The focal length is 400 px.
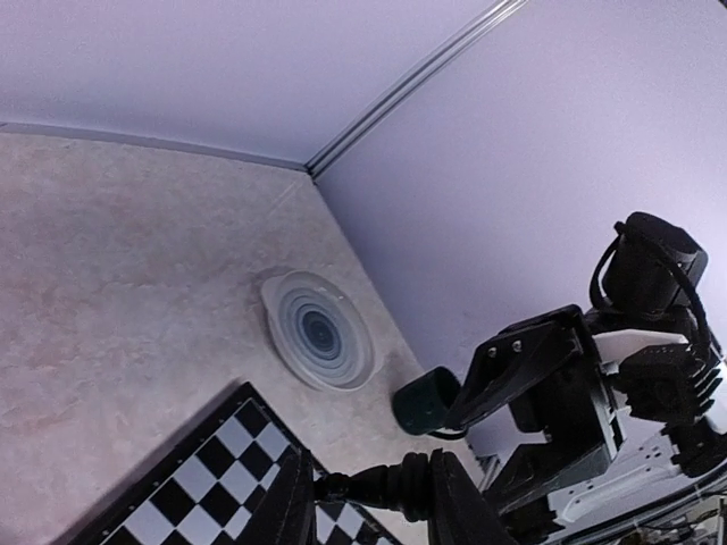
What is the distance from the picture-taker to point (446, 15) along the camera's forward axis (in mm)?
619

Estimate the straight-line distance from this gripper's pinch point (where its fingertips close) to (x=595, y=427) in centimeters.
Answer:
17.0

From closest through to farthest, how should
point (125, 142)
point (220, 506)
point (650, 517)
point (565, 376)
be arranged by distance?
point (565, 376), point (220, 506), point (125, 142), point (650, 517)

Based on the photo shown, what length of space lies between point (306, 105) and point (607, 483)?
784 millimetres

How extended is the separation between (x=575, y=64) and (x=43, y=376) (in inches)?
34.68

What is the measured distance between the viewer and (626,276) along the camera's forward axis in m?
0.24

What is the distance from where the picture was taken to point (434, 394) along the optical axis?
54.3 cm

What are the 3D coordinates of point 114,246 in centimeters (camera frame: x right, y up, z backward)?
(-26.8, 2.8, -37.2)

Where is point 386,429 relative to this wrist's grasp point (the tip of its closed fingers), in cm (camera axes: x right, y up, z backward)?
(3.0, -17.5, -45.6)

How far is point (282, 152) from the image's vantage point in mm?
777

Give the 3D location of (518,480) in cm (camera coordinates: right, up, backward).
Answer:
(8.4, -11.4, -19.0)

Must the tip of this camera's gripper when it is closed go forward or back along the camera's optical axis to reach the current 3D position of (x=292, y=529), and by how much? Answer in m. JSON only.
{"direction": "back", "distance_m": 0.026}

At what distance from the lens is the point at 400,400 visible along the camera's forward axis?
23.03 inches

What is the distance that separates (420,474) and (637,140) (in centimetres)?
72.5

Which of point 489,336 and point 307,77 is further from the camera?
point 489,336

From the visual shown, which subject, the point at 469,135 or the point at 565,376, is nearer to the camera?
the point at 565,376

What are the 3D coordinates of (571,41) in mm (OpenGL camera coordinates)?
(390, 437, -600)

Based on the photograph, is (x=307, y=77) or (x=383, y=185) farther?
(x=383, y=185)

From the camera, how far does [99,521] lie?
0.21m

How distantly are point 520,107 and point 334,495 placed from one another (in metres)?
0.74

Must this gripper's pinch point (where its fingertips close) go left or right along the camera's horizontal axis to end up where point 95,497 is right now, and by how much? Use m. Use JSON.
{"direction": "left", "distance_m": 0.211}

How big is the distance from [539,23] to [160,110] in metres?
0.69

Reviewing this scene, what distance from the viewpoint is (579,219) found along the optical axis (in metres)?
0.64

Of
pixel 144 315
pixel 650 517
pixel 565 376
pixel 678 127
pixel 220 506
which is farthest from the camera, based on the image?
pixel 650 517

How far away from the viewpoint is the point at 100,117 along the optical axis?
43.2 centimetres

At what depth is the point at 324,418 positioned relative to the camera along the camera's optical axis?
0.47m

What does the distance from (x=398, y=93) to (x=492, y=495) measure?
0.76 m
